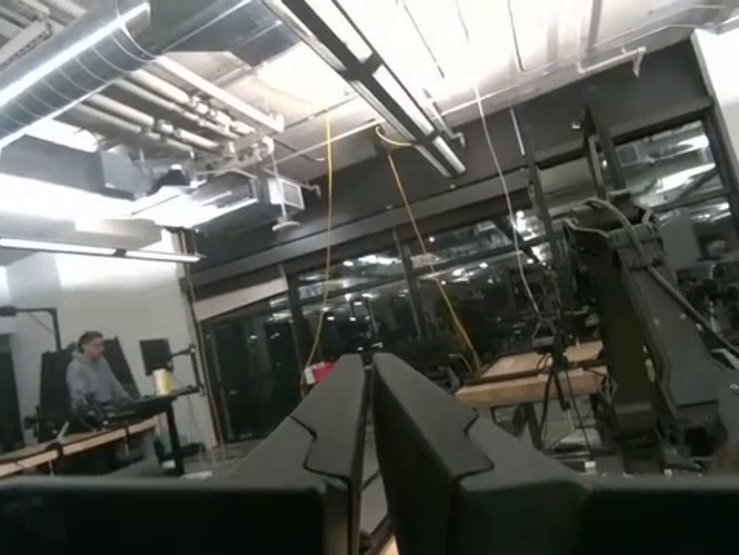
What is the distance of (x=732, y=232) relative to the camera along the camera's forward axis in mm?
3700

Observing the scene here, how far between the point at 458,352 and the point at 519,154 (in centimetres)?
176.2

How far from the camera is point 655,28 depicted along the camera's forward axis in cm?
360.3

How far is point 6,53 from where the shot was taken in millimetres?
2505

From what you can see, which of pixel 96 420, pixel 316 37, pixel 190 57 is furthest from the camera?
pixel 96 420

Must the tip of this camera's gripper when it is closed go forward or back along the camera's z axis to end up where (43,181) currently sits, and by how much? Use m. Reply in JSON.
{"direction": "forward", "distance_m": 3.067}

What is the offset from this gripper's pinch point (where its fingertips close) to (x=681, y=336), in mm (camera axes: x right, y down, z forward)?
(287, 35, 375)

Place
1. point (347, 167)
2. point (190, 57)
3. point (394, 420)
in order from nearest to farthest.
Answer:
point (394, 420) → point (190, 57) → point (347, 167)

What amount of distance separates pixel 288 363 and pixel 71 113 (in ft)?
9.439

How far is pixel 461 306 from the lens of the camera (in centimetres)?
424.3

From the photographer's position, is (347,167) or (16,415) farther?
(347,167)

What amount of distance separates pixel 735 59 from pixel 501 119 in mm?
1569

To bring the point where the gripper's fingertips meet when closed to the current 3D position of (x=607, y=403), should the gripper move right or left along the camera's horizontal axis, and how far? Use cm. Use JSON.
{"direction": "right", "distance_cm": 30.7}

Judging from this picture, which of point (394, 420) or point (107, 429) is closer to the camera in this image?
point (394, 420)

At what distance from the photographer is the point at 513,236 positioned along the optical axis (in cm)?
424.7

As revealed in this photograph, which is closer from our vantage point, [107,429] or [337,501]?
[337,501]

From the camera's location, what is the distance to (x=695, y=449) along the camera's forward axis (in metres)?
0.445

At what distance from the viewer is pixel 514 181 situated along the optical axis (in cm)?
423.5

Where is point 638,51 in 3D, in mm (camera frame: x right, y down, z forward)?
(1951, -1647, 3815)

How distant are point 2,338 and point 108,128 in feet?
6.400

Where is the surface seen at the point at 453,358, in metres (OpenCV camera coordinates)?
(0.596, 0.585, 3.666)

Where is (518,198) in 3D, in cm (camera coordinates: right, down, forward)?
(120.7, -65.0, 422.0)

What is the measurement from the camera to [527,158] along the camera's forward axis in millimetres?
4141

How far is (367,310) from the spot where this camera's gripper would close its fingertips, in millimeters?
4592

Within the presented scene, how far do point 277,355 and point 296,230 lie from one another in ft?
4.165

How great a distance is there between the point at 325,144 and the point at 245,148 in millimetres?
765

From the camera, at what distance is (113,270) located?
4.737 m
